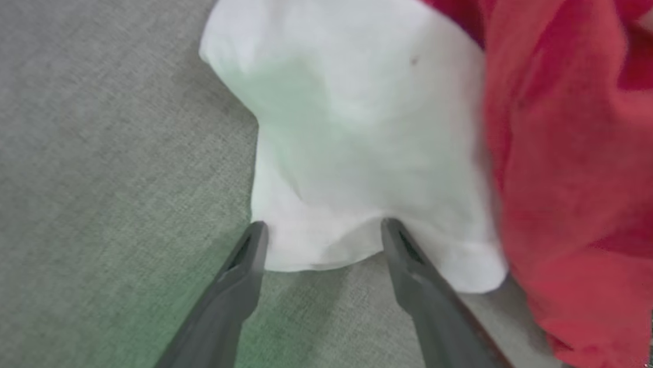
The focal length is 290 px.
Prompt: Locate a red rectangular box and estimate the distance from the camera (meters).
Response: Not in view

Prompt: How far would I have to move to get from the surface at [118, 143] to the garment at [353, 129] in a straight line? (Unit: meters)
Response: 0.088m

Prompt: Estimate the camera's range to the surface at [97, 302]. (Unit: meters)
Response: 0.097m

